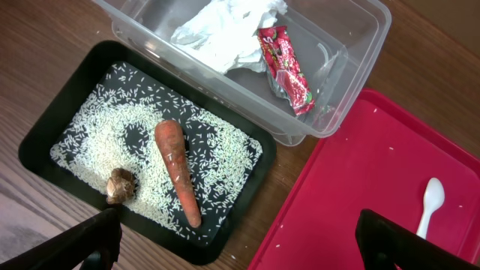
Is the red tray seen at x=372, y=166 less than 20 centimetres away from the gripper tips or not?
no
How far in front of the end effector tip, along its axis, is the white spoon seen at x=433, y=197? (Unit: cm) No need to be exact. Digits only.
22
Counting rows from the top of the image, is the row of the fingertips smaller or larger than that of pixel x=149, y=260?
smaller
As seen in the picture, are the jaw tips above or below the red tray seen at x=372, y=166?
below
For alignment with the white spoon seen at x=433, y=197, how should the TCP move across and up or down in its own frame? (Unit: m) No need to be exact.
right 0.30, down 0.18
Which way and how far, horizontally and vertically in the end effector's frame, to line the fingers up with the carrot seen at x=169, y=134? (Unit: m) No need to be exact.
left 0.09, down 0.06
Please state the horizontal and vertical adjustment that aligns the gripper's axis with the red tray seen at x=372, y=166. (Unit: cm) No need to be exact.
right 20, down 13
